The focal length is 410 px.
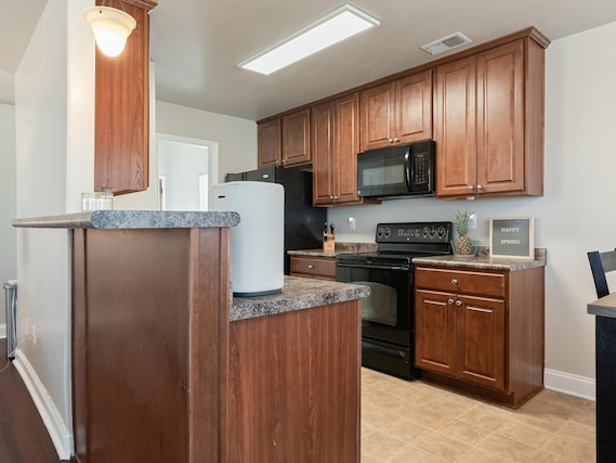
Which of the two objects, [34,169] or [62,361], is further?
[34,169]

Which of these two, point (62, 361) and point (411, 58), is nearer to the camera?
point (62, 361)

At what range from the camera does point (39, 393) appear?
2.58 metres

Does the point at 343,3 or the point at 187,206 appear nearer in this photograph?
the point at 343,3

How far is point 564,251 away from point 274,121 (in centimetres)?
316

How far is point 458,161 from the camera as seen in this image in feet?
9.80

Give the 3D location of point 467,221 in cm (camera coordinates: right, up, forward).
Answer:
(125, 8, 318)

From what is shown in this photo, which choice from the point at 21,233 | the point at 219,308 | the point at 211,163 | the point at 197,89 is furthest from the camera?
the point at 211,163

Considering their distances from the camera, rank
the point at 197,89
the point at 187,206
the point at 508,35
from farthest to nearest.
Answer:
1. the point at 187,206
2. the point at 197,89
3. the point at 508,35

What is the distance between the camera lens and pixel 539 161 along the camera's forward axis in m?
2.80

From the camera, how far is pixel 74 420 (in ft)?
6.51

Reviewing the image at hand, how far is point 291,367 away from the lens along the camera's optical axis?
3.82 feet

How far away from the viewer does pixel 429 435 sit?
7.23 feet

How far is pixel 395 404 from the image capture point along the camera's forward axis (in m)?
2.59

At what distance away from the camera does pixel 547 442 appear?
6.92 feet

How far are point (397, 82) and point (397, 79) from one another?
0.08 ft

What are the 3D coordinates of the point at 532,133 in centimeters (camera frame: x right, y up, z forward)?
(149, 65, 269)

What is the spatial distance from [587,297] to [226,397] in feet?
8.66

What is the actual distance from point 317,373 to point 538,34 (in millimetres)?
2690

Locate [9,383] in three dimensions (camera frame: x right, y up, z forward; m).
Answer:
(-2.18, -1.10, 2.97)

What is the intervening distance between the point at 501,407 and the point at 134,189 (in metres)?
2.58

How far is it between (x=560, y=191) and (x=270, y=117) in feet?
10.1

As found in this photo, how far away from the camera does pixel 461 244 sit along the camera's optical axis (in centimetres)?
317
